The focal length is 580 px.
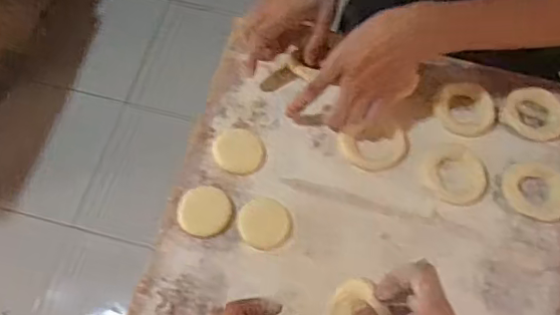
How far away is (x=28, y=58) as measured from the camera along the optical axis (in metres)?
1.694

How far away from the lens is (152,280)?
0.597m

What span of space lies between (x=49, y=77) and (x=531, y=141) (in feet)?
4.858

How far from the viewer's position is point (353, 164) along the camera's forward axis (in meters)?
0.641

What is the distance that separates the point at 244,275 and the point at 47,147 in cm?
121.8

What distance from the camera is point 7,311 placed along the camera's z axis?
4.788 feet

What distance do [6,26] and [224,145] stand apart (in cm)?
129.2

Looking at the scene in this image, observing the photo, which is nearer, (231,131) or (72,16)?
(231,131)

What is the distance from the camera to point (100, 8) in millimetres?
1855

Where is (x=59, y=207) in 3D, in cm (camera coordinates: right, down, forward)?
(-61.4, 13.8, 162.0)

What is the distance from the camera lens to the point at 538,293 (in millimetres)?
583

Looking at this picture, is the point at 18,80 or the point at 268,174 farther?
the point at 18,80

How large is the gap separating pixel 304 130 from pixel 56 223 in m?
1.168

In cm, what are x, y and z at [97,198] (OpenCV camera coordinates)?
(-51.6, 11.5, 164.9)

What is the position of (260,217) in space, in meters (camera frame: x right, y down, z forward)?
(-0.021, 0.064, 0.622)

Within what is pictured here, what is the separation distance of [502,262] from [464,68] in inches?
8.88

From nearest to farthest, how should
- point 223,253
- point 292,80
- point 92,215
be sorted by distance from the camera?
point 223,253 < point 292,80 < point 92,215

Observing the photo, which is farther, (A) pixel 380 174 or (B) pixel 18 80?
(B) pixel 18 80

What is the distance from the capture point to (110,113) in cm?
166.6

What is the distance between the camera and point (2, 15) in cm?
165.3

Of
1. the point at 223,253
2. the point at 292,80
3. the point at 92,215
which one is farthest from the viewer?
the point at 92,215

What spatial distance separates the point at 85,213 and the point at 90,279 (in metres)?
0.184

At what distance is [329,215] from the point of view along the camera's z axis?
62.3 centimetres
